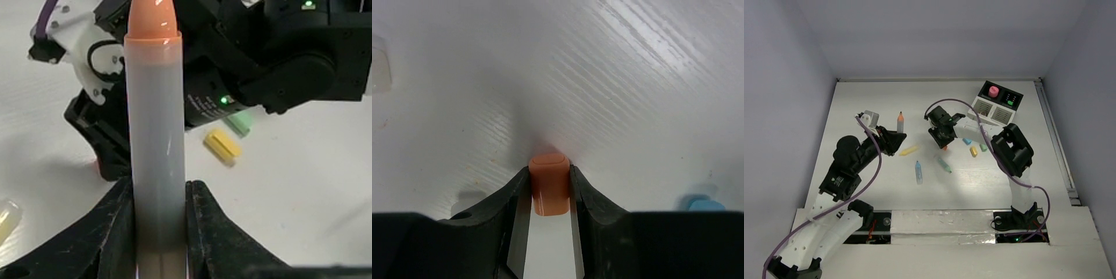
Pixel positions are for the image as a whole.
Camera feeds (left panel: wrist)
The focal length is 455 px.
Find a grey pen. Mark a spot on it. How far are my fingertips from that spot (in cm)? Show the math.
Where the fingertips would meet: pixel (163, 187), depth ≈ 14.9 cm
Grey pen: pixel (156, 122), depth ≈ 11.1 cm
Ahead = object depth - fingertip depth = 11.1 - 14.9 = -3.8 cm
Right of the fingertips ≈ 0.0 cm
Down from the fingertips ≈ -2.0 cm
Distance = √(ahead² + right² + down²) = √((-3.8)² + 0.0² + (-2.0)²) = 4.3 cm
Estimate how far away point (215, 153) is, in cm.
54.4
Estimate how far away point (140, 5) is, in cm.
10.5
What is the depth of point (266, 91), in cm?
28.1
